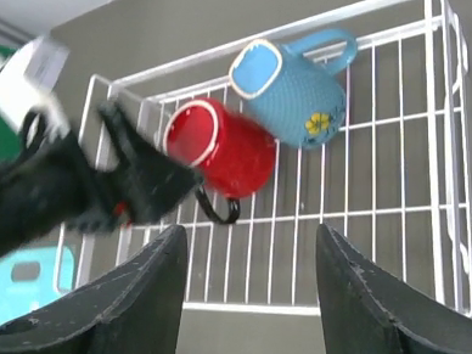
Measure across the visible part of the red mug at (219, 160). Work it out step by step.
Real span ≈ 11.6 cm
Endpoints: (169, 119), (257, 190)
Span in the image = √((257 - 169)² + (190 - 119)²) = 113 px
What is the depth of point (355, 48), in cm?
45.8
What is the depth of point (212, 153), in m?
0.439
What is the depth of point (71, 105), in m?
0.832
